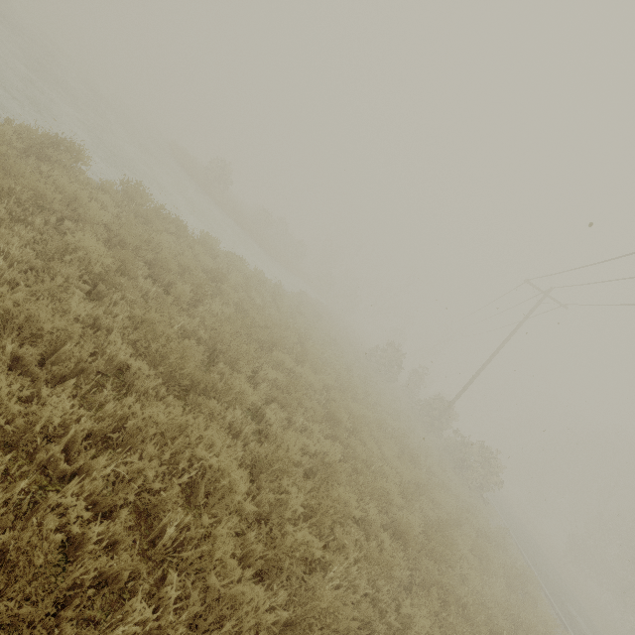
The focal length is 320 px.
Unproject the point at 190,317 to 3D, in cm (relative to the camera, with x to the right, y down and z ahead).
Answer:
(-263, -1, 660)

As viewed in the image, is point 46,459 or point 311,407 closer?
point 46,459

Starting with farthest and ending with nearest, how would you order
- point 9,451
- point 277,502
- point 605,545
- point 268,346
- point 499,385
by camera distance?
1. point 499,385
2. point 605,545
3. point 268,346
4. point 277,502
5. point 9,451

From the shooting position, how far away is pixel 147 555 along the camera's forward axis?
2863 mm

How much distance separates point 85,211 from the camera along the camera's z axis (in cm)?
587

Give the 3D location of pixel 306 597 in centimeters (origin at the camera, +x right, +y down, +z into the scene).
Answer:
(-12, 299, 338)

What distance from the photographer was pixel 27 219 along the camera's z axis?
460 centimetres

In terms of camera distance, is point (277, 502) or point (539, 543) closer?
point (277, 502)

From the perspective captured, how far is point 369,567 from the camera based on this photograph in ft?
15.9

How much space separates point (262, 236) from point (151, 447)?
28320 mm

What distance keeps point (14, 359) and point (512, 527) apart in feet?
87.5

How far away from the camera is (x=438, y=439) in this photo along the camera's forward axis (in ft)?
71.2

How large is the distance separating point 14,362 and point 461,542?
1093cm

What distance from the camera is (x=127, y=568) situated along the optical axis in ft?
7.72

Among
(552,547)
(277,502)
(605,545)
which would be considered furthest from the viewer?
(552,547)

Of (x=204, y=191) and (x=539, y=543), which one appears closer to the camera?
(x=204, y=191)

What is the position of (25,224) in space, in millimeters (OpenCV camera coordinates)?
(-4238, -1346, 4605)

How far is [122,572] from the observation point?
243 centimetres

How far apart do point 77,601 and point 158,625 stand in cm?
62

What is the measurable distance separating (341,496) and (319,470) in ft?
1.86
